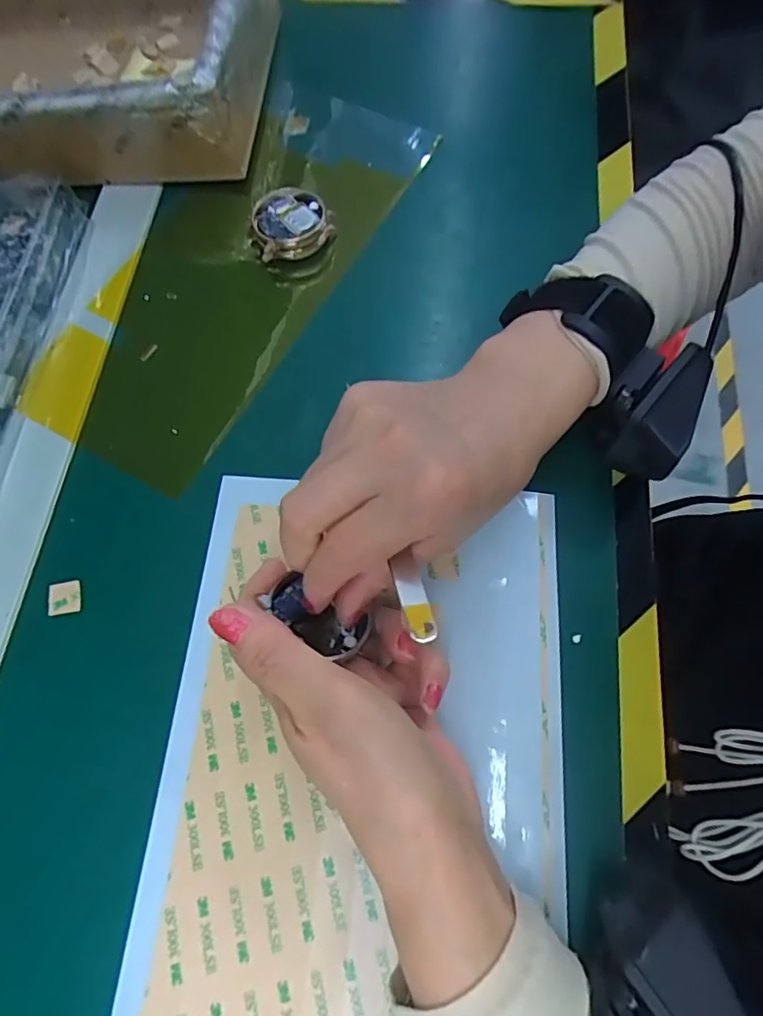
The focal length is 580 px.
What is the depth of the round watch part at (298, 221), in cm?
35.3
